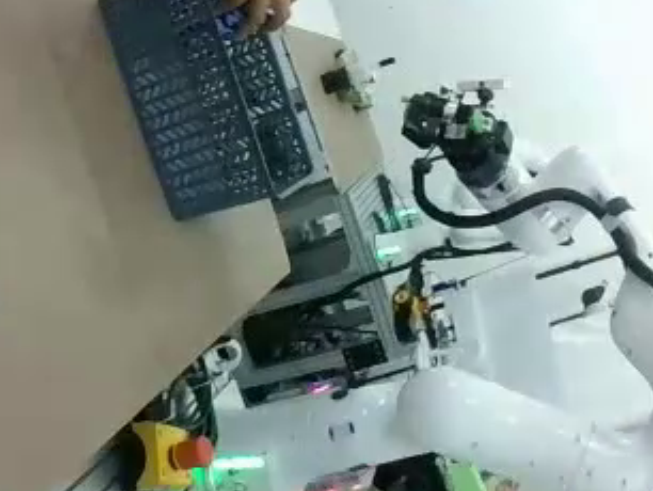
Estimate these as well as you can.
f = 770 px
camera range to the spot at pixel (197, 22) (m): 0.8
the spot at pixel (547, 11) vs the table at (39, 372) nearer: table at (39, 372)
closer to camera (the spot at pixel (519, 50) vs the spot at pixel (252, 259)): spot at pixel (252, 259)
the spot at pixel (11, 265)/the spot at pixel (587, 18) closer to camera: spot at pixel (11, 265)
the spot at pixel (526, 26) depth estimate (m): 3.9
